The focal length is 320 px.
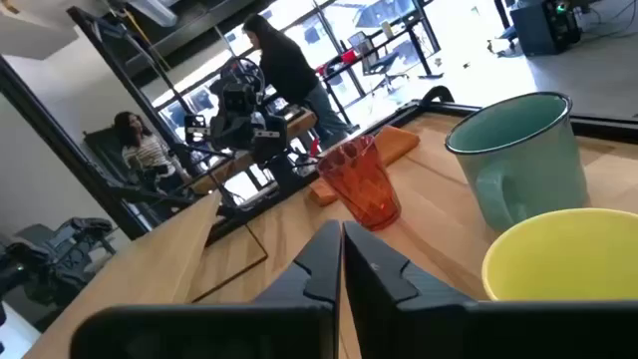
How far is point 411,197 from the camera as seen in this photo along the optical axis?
485 mm

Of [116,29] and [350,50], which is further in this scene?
[350,50]

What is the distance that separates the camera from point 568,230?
7.53 inches

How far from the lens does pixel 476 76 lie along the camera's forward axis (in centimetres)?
328.9

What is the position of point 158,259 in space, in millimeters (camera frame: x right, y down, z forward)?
(-183, 90, 368)

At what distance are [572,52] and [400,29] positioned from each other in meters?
1.586

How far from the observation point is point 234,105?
59.0 centimetres

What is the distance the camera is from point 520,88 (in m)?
2.473

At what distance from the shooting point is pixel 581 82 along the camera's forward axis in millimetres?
2086

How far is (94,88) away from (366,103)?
2.631 metres

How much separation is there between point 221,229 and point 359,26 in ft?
10.643

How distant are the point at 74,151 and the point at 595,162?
0.857m

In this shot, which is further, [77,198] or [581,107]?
[77,198]

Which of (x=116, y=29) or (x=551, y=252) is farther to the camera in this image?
(x=116, y=29)

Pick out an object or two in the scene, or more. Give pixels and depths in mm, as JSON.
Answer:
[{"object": "yellow mug", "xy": [568, 253], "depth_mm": 193}]

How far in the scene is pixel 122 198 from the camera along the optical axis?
730 millimetres

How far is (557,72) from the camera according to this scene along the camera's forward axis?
2.380 meters

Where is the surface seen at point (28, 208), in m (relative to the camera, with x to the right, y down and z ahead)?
(-2.238, 0.218, 2.470)
